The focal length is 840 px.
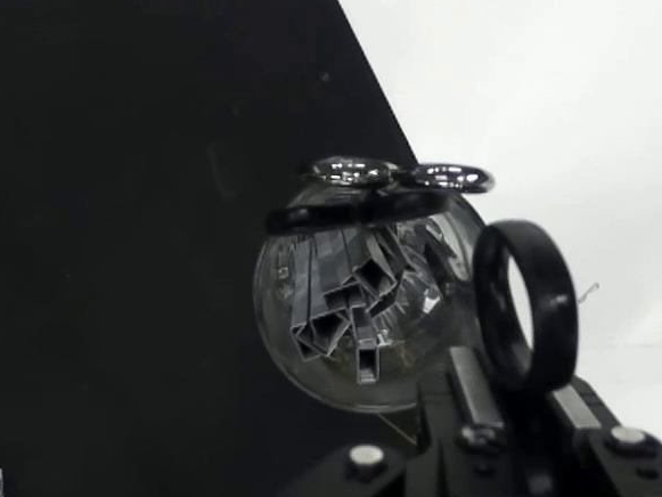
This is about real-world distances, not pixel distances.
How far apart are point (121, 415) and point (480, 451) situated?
0.980ft

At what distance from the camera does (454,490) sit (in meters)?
0.113

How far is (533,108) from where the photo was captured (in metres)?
0.384

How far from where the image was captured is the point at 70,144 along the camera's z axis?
371 millimetres

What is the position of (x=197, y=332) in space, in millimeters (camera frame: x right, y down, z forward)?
(-62, 39, 387)

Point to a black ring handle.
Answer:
[557, 310]

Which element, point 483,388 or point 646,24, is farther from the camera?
point 646,24

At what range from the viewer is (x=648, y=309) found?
40.4 cm

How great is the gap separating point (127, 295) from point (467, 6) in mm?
201

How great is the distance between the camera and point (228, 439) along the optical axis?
1.300 feet

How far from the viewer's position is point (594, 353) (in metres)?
0.406

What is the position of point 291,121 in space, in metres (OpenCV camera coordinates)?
(-0.018, -0.056, 0.376)

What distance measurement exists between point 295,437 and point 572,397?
0.269 m

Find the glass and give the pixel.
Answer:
(323, 386)

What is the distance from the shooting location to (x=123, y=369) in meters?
0.388

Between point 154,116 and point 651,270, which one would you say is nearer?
point 154,116

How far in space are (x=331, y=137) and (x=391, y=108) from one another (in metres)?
0.031

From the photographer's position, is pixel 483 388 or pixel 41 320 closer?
pixel 483 388

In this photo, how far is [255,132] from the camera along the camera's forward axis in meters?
0.375
